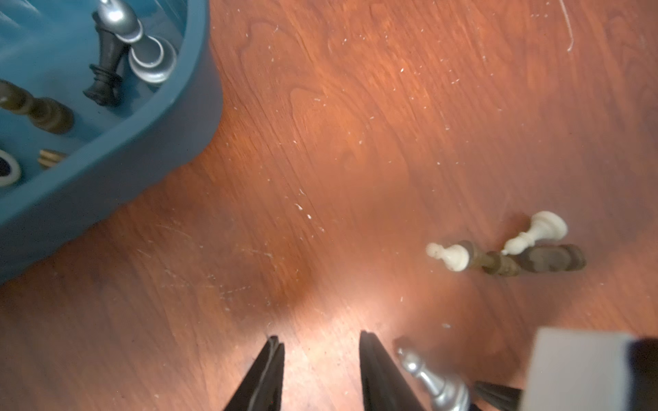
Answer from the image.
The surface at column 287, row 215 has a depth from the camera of 0.145 m.
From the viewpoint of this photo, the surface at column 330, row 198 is 0.148 m away.
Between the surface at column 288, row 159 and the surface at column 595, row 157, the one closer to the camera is the surface at column 288, row 159.
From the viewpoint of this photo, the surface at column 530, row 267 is 0.153 m away.
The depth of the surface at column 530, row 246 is 0.154 m.
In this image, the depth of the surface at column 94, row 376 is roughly 0.132 m.
